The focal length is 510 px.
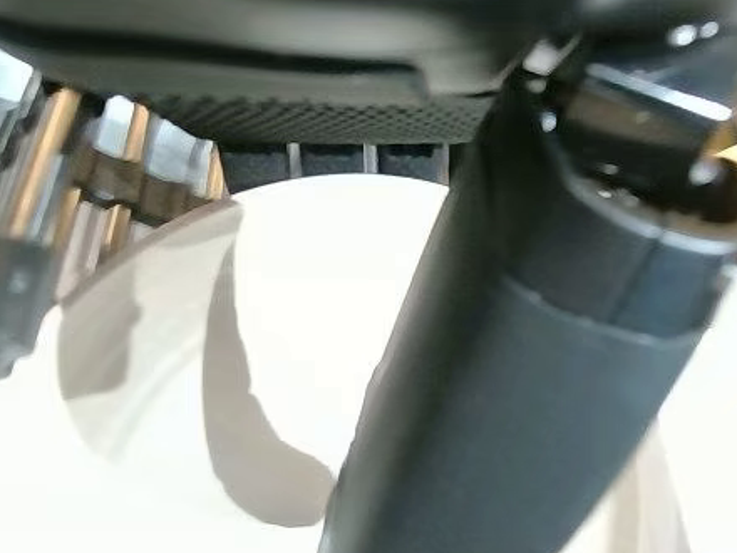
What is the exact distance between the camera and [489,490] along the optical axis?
0.06m

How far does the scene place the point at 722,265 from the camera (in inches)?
1.91

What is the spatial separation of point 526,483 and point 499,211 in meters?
0.03

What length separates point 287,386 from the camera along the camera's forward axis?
163 millimetres

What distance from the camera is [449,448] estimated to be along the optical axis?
0.06m

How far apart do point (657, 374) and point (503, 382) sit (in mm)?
16

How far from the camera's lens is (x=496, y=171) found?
55mm

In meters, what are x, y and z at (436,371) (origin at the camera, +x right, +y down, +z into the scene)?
(0.008, 0.011, 0.058)

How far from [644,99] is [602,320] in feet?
0.07

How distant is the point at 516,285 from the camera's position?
0.05 metres

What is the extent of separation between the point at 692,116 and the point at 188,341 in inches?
5.51

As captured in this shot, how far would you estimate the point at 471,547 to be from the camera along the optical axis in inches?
2.52

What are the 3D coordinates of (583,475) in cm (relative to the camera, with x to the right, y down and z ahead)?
(2.5, 2.4, 5.8)

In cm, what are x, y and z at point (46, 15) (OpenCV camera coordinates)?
(-2.9, -2.3, 4.9)

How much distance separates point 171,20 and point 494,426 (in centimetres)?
5.3

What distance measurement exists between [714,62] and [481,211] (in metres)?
0.03

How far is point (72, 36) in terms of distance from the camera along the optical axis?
0.167 ft

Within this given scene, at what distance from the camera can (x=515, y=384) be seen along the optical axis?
55 millimetres
